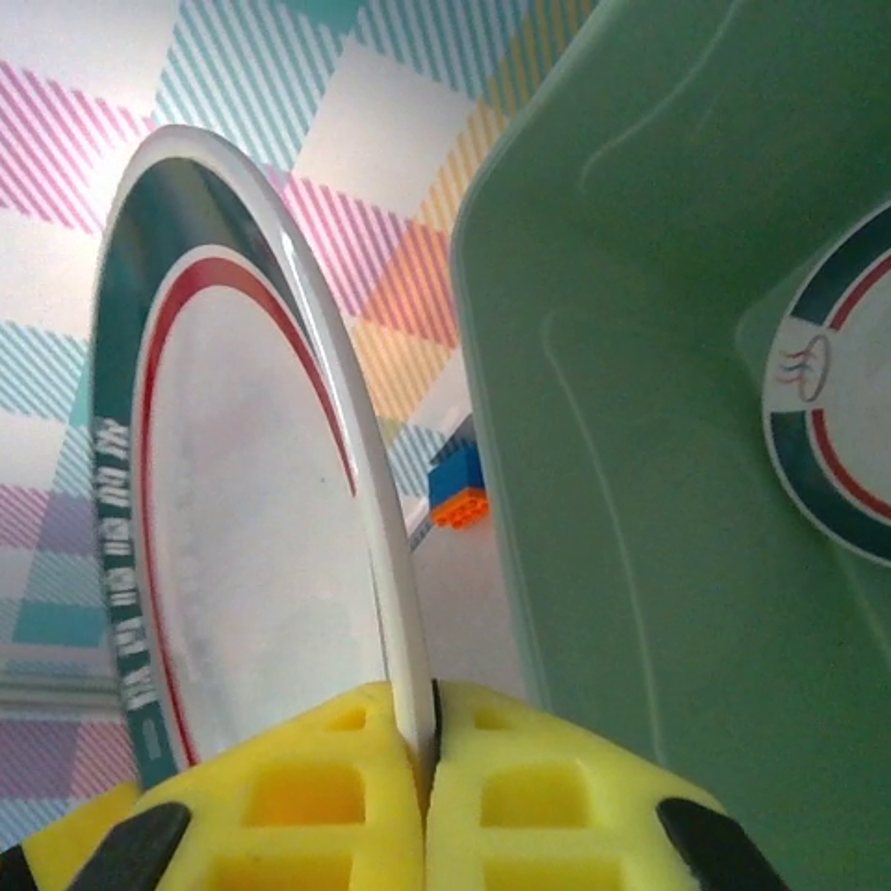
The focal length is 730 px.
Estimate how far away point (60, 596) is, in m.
0.74
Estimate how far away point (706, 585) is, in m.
0.31
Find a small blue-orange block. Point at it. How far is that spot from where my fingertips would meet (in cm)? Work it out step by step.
Where the fingertips would meet: at (420, 723), depth ≈ 9.3 cm
Small blue-orange block: at (459, 487), depth ≈ 62.8 cm
Forward = object depth - fingertip depth = 62.8 - 9.3 = 53.5 cm
Right of the fingertips ≈ 4.2 cm
Down from the fingertips ≈ -0.1 cm
Total distance = √(forward² + right² + down²) = √(53.5² + 4.2² + (-0.1)²) = 53.7 cm
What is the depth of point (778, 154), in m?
0.35
